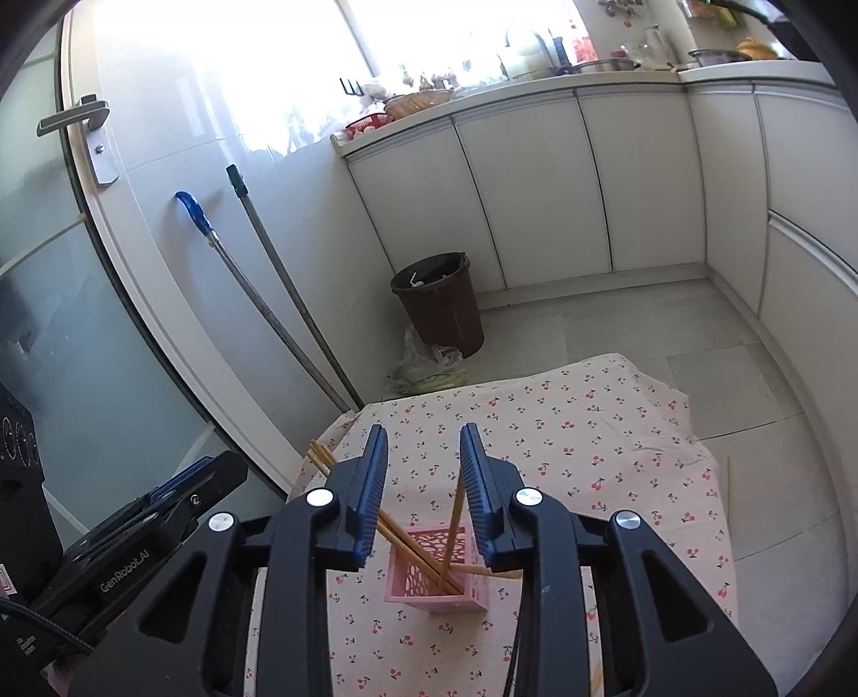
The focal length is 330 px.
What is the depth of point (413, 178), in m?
1.00
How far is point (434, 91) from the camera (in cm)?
88.6
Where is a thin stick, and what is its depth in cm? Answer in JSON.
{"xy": [451, 543], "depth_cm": 24.1}
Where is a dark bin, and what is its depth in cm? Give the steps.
Position in the image: (442, 311)
Opposite edges: (408, 314), (475, 301)
Apparent size = sqrt((475 - 408)**2 + (314 - 301)**2) = 68 px
Real size ~ 21.5 cm
Distance = focal length * real size / apparent size = 330 * 21.5 / 68 = 104.3 cm
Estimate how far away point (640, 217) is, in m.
0.86
